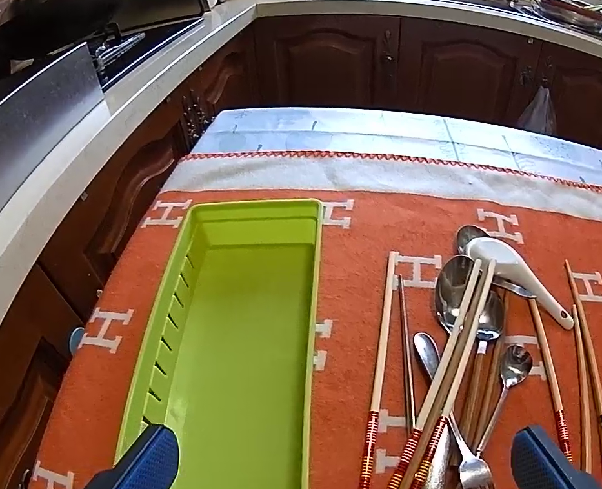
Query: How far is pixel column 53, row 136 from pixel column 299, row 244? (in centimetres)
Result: 31.1
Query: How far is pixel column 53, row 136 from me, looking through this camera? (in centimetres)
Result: 37.8
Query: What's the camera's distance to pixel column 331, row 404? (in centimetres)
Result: 25.2
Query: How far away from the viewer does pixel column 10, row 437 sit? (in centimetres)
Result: 26.7
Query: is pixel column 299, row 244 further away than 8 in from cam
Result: yes
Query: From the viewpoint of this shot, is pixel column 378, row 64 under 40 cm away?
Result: no
